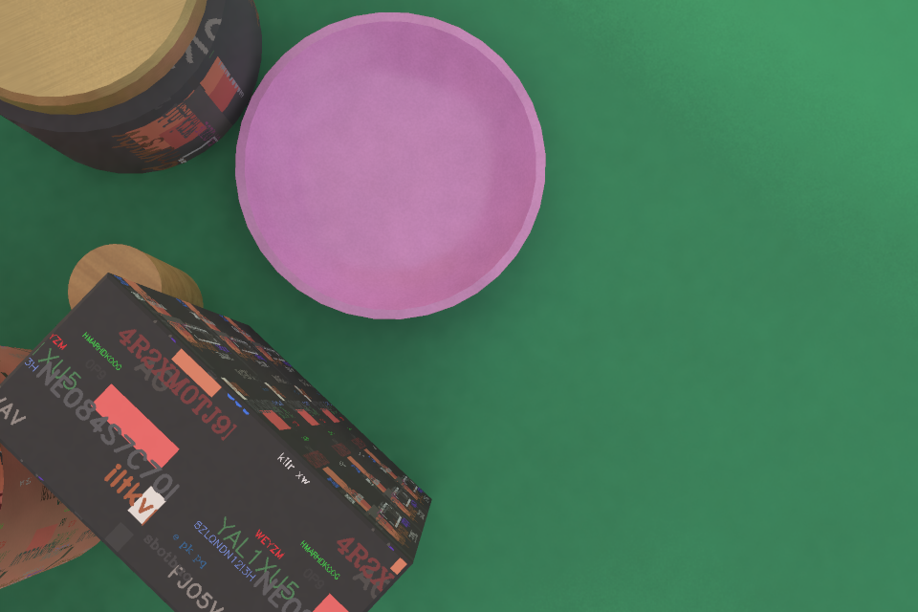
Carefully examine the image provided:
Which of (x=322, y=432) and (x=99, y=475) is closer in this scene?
(x=99, y=475)

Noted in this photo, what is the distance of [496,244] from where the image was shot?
0.436 metres

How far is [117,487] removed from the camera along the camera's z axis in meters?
0.264

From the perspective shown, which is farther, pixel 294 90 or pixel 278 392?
pixel 294 90

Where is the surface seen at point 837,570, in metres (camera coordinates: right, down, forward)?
(0.124, 0.087, 0.441)

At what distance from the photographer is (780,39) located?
1.490ft

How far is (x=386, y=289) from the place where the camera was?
43.8 centimetres

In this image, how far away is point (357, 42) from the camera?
17.35 inches

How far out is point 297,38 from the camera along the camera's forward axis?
1.491 ft

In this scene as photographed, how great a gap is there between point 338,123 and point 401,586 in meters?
0.154

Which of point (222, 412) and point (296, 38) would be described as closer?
point (222, 412)

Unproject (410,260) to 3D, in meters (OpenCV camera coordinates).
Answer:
(-0.016, -0.015, 0.444)

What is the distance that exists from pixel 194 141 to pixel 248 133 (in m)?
0.017

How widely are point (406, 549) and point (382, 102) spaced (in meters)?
0.211

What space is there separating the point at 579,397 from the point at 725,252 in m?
0.069

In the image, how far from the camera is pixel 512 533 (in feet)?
1.451

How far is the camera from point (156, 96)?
37.6 cm
